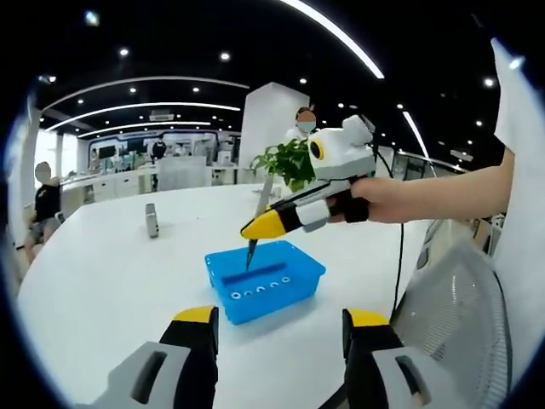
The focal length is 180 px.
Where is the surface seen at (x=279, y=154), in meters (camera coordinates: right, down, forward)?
(-0.012, -0.292, 0.747)

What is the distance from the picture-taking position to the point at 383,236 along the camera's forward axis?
23.46 inches

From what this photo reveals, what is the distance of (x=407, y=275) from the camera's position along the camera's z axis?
14.12 inches

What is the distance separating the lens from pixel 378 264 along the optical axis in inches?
16.09

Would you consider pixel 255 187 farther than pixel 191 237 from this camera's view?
Yes

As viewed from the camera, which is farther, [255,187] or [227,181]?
[227,181]

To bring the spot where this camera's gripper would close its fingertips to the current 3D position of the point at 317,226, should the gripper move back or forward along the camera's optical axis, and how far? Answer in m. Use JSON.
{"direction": "forward", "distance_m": 0.089}

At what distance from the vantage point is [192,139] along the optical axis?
4.209m

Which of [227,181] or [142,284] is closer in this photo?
[142,284]

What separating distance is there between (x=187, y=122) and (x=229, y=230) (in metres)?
5.122

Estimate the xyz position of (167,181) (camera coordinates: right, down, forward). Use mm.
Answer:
(-1023, -360, 1330)

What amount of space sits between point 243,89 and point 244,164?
1.823m

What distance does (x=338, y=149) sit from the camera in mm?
185

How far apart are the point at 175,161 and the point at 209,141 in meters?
3.649

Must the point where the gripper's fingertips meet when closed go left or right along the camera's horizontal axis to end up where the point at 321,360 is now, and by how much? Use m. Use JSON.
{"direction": "right", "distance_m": 0.046}

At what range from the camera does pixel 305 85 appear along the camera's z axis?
2692 mm

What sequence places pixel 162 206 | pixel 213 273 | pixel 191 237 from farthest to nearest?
1. pixel 162 206
2. pixel 191 237
3. pixel 213 273

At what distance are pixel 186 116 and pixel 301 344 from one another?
18.160 feet

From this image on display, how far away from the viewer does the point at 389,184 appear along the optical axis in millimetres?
185

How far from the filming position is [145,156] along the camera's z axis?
141.86 inches

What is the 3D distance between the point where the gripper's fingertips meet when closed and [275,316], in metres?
0.153

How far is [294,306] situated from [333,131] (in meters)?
0.259

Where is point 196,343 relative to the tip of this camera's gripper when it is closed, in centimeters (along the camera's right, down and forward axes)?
(-4.0, -0.6, -5.8)

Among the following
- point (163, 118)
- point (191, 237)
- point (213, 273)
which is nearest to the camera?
point (213, 273)

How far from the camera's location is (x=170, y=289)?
0.252 meters

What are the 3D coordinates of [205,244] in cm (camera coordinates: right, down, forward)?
(-19.1, 5.8, 41.6)

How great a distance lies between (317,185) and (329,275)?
0.680 ft
